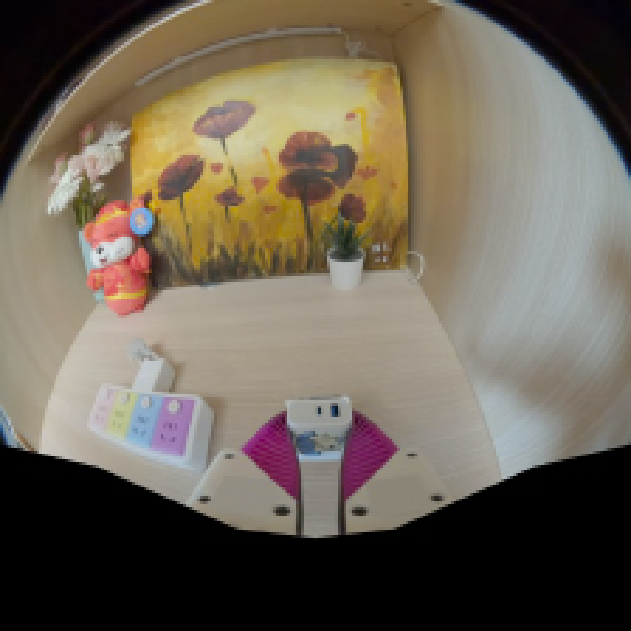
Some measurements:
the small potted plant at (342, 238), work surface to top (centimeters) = 12
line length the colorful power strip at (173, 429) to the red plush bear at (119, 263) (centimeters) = 34
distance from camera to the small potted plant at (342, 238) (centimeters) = 36
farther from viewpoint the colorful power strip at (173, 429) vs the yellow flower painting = yellow flower painting
